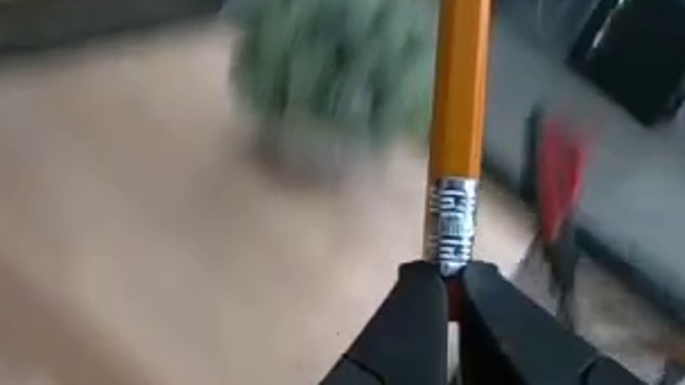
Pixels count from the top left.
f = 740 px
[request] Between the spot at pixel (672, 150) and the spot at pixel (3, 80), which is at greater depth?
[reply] The spot at pixel (672, 150)
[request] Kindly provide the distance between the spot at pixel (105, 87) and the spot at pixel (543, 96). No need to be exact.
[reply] 233 cm
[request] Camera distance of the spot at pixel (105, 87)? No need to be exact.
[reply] 52 cm
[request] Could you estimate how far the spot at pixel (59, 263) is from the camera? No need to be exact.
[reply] 40 cm
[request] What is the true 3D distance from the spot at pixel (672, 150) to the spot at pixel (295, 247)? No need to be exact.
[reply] 267 cm
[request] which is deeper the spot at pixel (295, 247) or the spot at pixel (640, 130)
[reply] The spot at pixel (640, 130)
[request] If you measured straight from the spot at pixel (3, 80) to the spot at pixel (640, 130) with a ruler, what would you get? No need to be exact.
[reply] 271 cm
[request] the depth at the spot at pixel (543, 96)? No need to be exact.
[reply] 265 cm
